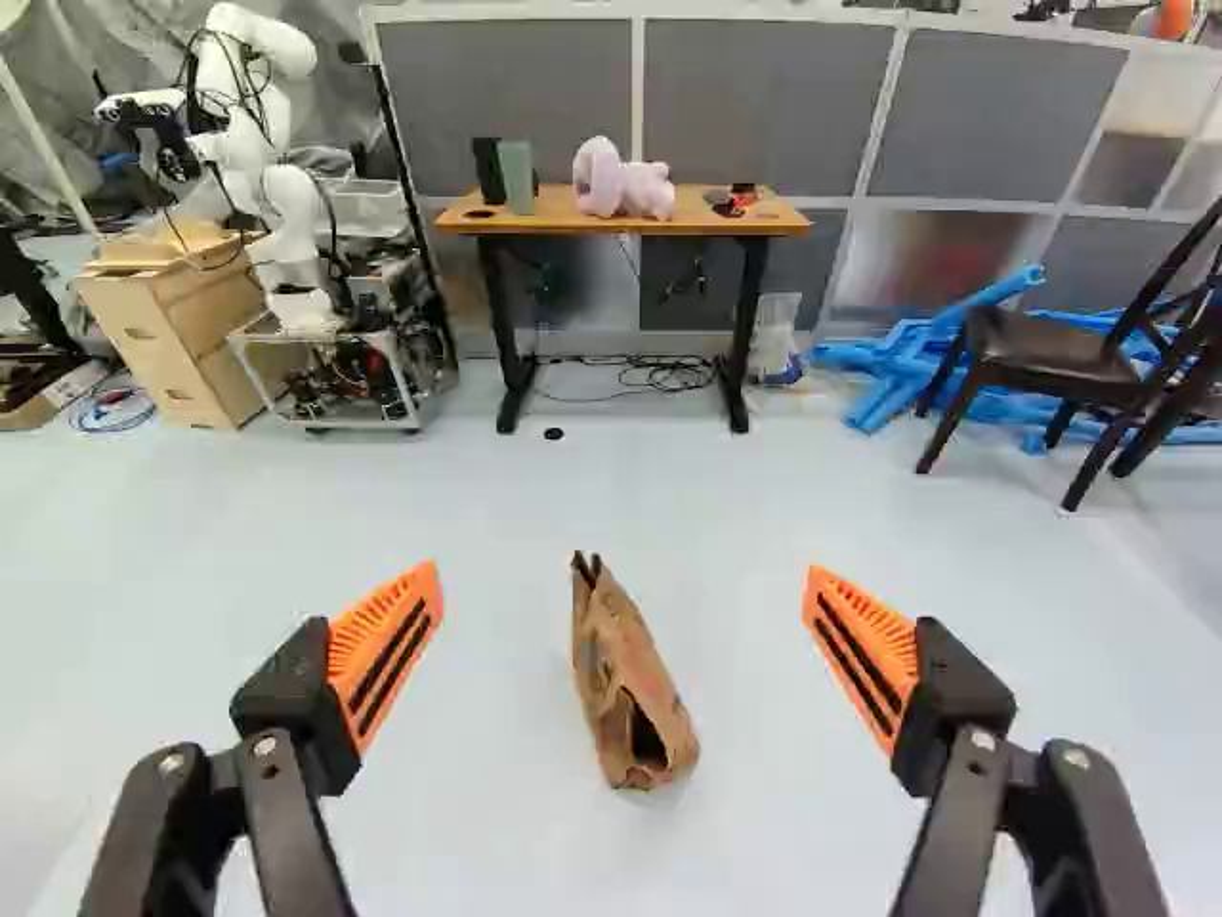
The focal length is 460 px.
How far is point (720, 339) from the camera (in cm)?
204.3
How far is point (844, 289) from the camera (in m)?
1.964
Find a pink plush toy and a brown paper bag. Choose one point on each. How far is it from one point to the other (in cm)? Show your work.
Pink plush toy: pixel (613, 186), depth: about 127.8 cm
Brown paper bag: pixel (638, 746), depth: about 77.3 cm
Difference in the image plane: about 127.6 cm
Depth difference = 127.8 - 77.3 = 50.5 cm
Straight-line distance = sqrt(difference in the image plane^2 + depth difference^2) = sqrt(127.6^2 + 50.5^2) = 137.2 cm
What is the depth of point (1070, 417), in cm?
160.3
